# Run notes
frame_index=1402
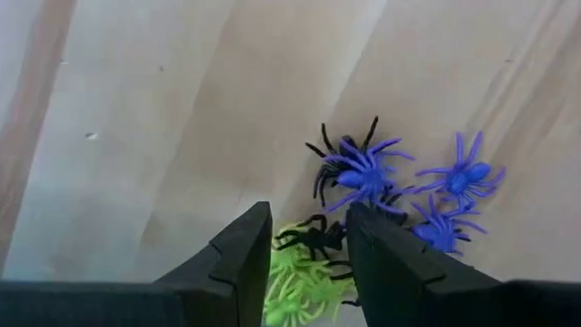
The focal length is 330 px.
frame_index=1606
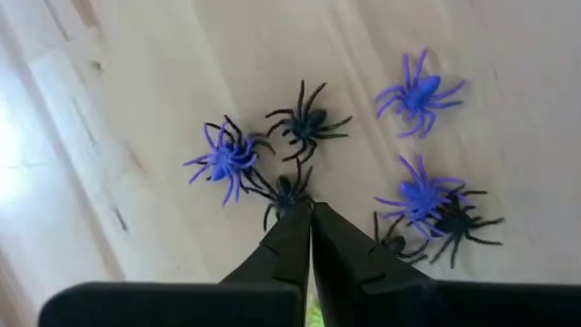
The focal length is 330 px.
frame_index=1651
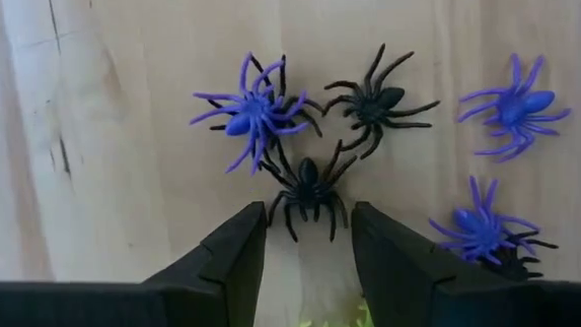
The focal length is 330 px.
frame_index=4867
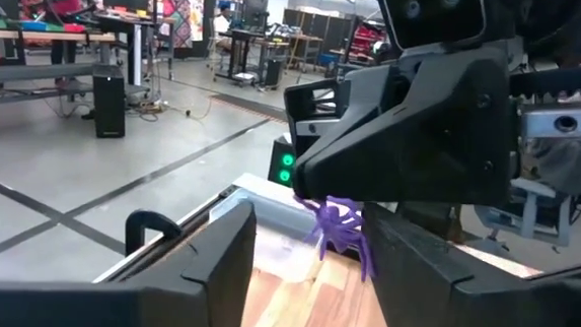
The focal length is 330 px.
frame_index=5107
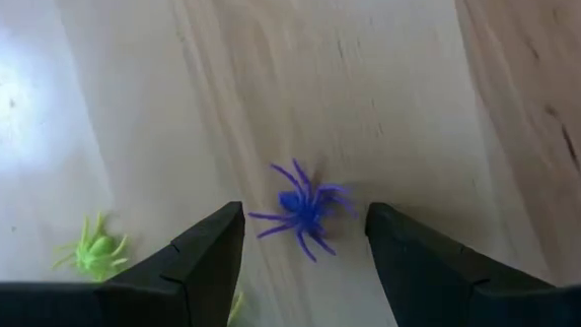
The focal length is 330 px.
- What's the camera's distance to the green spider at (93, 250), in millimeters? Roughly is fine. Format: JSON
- {"estimate_mm": 130}
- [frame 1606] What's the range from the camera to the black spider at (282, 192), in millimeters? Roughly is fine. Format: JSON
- {"estimate_mm": 142}
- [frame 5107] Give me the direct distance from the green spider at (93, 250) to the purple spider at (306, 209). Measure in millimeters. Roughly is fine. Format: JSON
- {"estimate_mm": 89}
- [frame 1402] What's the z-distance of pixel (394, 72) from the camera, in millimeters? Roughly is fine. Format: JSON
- {"estimate_mm": 111}
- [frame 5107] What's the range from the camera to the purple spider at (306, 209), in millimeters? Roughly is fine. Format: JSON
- {"estimate_mm": 109}
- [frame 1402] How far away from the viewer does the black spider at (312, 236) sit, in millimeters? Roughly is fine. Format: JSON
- {"estimate_mm": 124}
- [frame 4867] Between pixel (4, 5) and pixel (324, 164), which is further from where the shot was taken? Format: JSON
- {"estimate": "pixel (4, 5)"}
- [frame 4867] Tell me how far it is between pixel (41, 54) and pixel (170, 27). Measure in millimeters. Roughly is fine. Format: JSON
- {"estimate_mm": 2112}
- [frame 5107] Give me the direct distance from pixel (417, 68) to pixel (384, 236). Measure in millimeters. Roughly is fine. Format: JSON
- {"estimate_mm": 49}
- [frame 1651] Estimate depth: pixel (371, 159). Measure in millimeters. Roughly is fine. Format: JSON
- {"estimate_mm": 106}
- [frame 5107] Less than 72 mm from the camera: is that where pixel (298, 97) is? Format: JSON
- {"estimate": false}
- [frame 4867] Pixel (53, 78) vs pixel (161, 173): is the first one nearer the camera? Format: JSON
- {"estimate": false}
